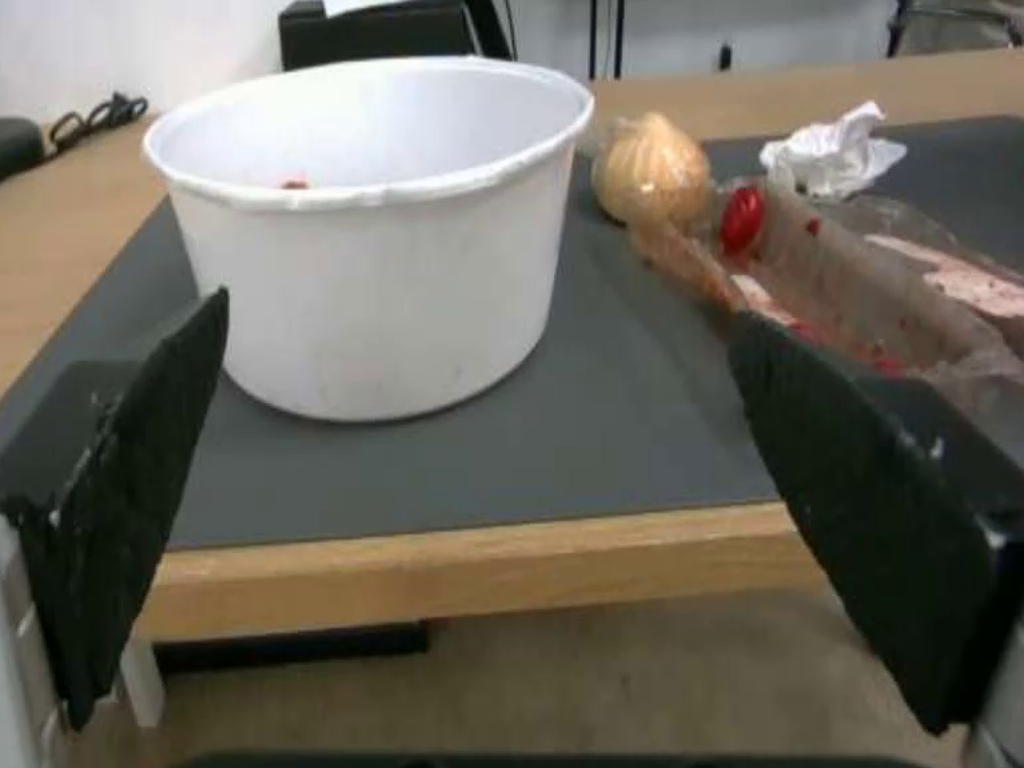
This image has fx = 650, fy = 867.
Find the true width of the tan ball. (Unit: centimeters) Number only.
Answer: 7.7
